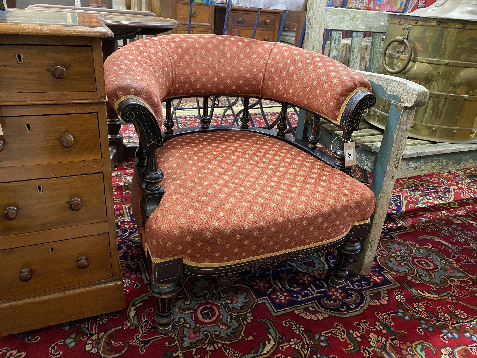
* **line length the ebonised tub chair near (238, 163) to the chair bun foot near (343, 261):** 1.3 feet.
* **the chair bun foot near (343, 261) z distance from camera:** 4.4 feet.
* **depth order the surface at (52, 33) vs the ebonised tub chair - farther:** The ebonised tub chair.
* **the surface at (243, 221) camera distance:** 3.5 feet.
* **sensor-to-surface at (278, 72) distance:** 4.5 feet.
